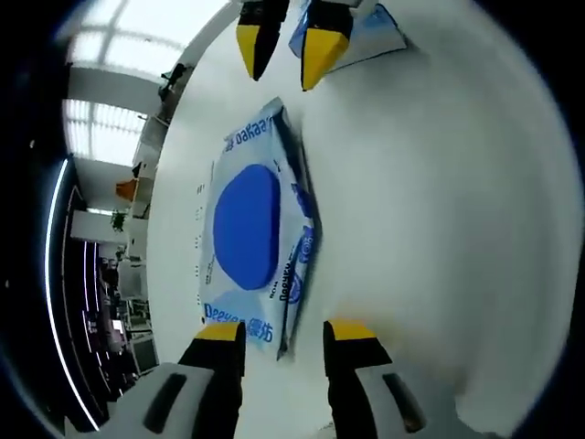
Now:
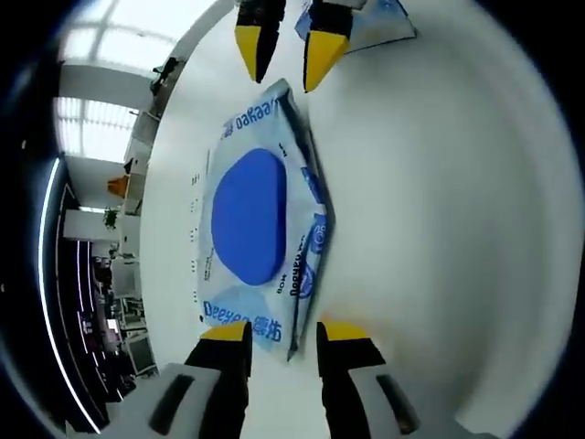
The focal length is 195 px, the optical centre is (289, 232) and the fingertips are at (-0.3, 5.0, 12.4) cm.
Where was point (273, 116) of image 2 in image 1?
[268, 134]
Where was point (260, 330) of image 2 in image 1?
[254, 331]
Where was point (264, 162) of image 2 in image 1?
[260, 177]
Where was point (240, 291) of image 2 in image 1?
[237, 295]
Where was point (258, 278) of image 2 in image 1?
[253, 284]
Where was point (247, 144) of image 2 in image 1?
[245, 159]
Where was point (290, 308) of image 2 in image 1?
[280, 312]
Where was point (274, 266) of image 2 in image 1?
[268, 273]
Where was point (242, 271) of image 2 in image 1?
[239, 277]
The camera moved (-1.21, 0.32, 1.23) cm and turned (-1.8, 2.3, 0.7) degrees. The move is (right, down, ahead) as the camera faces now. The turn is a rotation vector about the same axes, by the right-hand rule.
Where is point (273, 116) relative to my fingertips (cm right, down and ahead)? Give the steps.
In image 1: (268, 134)
Lens distortion: large, but it mostly cancels out here
Corrected for the turn = (268, 134) rotated by (1.8, -2.3, -0.7) degrees = (258, 126)
Shift in x = 258 - 273 = -15 px
Pixels from centre = 258 - 289 = -31 px
Depth = (focal length · move right - pixels from centre · move ahead) / shift = (195 · (-1.21) - (-31) · 1.23) / (-15) = (-235.95 - (-38.13)) / (-15) = -197.82 / (-15) = 13.2 cm
Right of the camera ≈ -1.2 cm
Down from the camera ≈ -9.0 cm
Offset = (right, down, depth) - fingertips = (-1.2, -9.0, 13.2) - (-0.3, 5.0, 12.4) = (-0.9, -14.0, 0.8) cm
Would closing now pinch that exact spot? no
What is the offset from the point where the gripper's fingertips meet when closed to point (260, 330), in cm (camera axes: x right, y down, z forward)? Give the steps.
In image 1: (254, 331)
Lens distortion: too large to triangulate
Estimated depth ≈ 14.1 cm
Right of the camera ≈ -2.3 cm
Down from the camera ≈ 7.9 cm
Offset = (right, down, depth) - fingertips = (-2.3, 7.9, 14.1) - (-0.3, 5.0, 12.4) = (-2.0, 2.9, 1.7) cm
Would closing now pinch that exact spot? no
